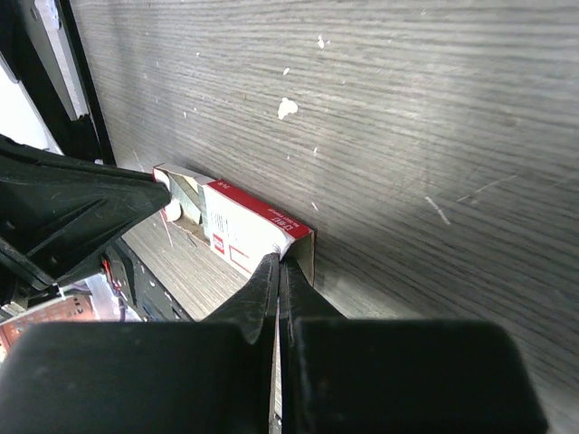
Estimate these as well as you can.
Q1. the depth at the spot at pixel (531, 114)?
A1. Its depth is about 7.5 centimetres.

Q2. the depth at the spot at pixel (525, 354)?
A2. Its depth is about 9.2 centimetres.

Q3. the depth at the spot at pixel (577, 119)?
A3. Its depth is about 6.9 centimetres.

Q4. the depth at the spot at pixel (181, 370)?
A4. Its depth is about 3.2 centimetres.

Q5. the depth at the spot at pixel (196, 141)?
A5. Its depth is about 19.0 centimetres.

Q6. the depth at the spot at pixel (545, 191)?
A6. Its depth is about 7.7 centimetres.

